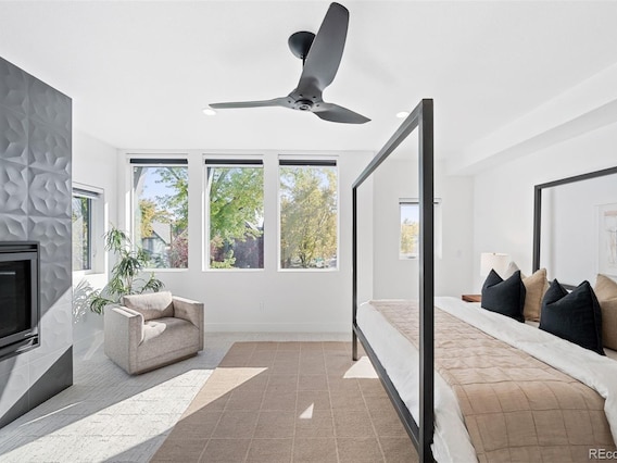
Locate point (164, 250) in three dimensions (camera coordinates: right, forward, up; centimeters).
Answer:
(-205, 474, -27)

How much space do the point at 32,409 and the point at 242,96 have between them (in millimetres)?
2919

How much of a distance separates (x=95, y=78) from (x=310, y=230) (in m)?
3.05

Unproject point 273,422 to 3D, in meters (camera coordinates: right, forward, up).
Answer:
(-0.25, 2.36, -1.36)

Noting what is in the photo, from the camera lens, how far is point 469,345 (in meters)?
2.06

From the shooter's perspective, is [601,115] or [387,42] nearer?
[387,42]

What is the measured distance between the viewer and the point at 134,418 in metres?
2.40

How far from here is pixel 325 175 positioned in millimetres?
4845

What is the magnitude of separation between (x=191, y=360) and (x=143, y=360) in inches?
20.4

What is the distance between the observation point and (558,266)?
3.15 metres

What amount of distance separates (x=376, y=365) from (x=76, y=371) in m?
2.87

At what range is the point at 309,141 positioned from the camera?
4231 mm

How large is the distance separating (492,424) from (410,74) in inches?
88.8

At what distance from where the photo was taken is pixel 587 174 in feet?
9.33

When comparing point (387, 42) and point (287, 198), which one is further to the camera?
point (287, 198)

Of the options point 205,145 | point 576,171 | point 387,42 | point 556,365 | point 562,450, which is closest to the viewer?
point 562,450

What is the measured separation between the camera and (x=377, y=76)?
2495mm

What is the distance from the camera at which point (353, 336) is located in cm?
354

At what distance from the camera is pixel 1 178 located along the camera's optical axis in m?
2.27

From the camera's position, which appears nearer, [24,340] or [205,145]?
[24,340]

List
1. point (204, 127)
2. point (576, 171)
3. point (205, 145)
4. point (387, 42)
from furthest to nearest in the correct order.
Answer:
point (205, 145) > point (204, 127) > point (576, 171) > point (387, 42)

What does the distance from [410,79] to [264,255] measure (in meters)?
2.96

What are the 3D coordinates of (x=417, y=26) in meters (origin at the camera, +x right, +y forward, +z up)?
(0.63, 1.91, 1.19)
